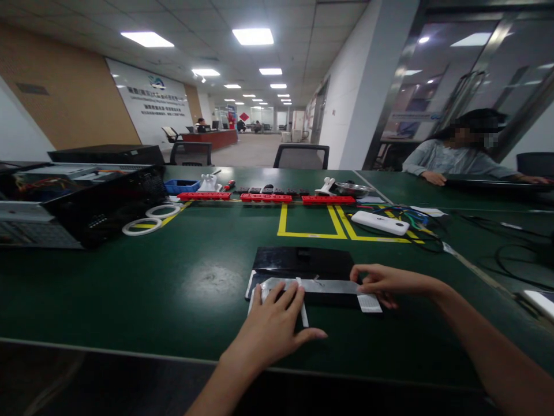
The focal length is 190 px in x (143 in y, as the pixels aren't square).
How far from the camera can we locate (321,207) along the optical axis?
2.302 feet

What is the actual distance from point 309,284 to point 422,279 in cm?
18.1

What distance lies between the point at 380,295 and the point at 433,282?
0.093m

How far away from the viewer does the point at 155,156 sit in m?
1.274

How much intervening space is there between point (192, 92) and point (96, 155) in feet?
25.672

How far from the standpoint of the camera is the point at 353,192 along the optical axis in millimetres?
765

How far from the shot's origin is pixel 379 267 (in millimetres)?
338

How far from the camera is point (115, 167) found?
0.683 metres

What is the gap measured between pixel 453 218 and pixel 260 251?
2.126 ft

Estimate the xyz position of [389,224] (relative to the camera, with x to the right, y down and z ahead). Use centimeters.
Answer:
(32.6, 6.4, 54.2)

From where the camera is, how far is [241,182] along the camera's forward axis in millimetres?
3698

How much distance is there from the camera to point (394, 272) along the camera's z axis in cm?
31.2

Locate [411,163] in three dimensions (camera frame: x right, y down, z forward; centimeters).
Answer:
(89.1, -39.5, 124.6)

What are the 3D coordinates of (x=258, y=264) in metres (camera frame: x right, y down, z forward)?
(-0.042, 0.164, 0.406)

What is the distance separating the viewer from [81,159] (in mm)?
909

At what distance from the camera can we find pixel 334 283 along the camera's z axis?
359 millimetres

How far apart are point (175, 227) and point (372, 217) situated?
59.9 cm
